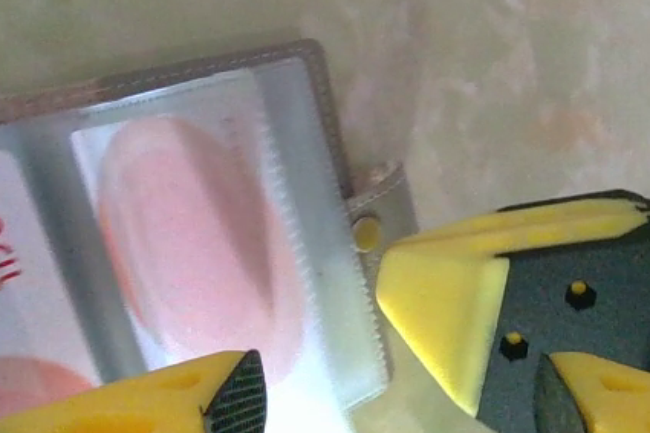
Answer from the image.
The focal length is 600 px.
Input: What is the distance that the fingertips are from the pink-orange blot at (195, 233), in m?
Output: 0.062
